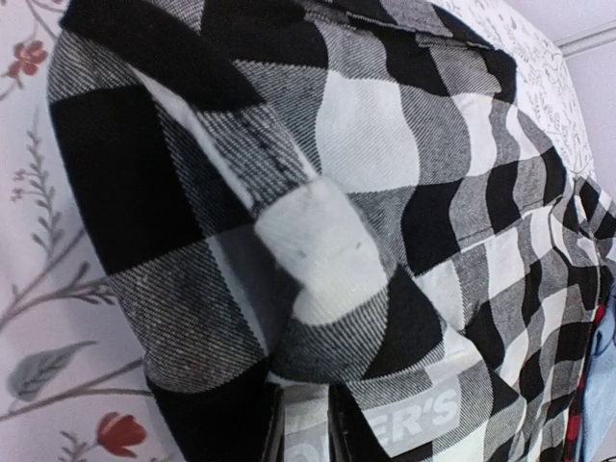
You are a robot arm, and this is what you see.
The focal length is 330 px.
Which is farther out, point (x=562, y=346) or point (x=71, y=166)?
Point (x=562, y=346)
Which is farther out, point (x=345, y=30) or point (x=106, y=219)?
Point (x=345, y=30)
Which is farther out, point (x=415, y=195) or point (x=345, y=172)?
Point (x=415, y=195)
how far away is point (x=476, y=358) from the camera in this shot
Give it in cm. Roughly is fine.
~12 cm
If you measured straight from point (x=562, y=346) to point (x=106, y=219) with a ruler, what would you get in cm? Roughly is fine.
~33 cm
